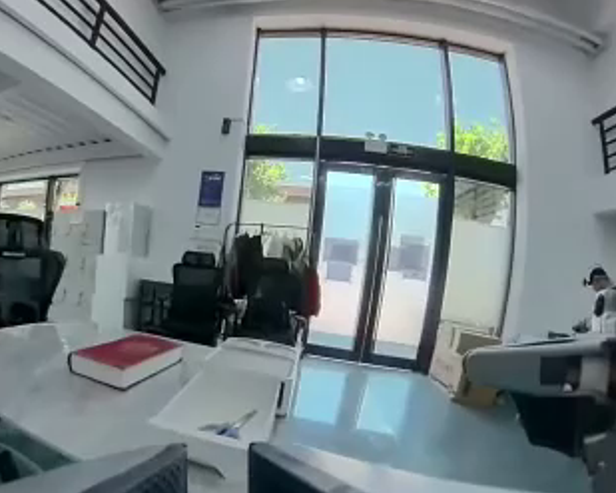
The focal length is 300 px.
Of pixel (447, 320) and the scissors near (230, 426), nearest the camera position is the scissors near (230, 426).
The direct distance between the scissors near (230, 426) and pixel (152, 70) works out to 4.55 metres.
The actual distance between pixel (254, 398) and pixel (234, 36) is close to 4.73 metres.
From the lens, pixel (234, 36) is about 3.87 metres away.
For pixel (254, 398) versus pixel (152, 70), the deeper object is pixel (152, 70).
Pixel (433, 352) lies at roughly 3.65 metres from the camera.
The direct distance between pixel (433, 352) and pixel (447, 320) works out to 0.45 metres.
